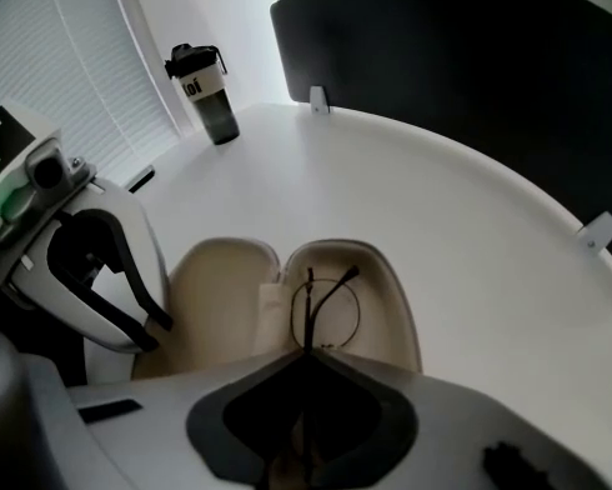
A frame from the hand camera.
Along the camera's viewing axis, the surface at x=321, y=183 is 22 centimetres out.
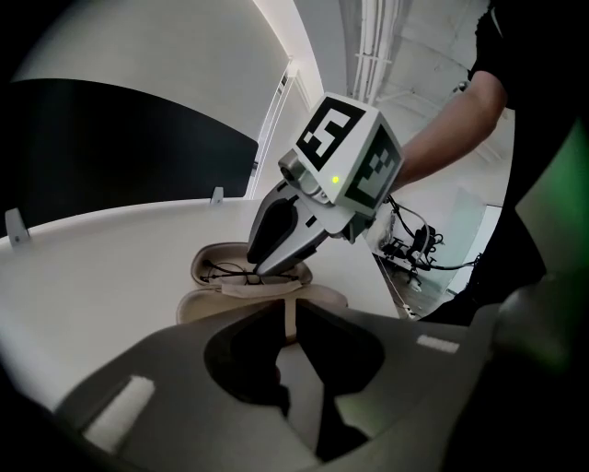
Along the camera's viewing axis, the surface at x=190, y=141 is 27 centimetres out.
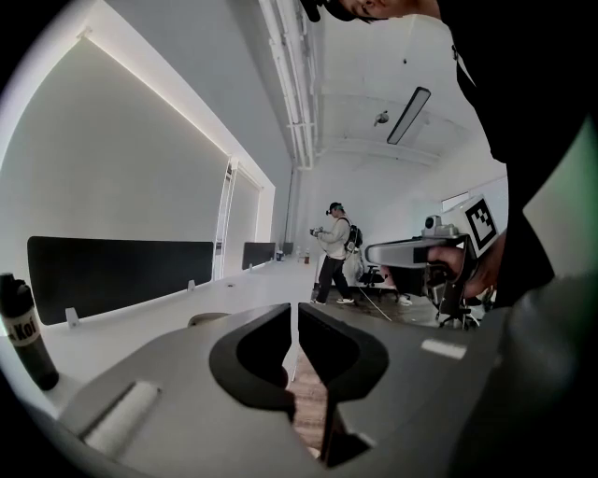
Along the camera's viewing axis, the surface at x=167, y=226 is 62 centimetres out.
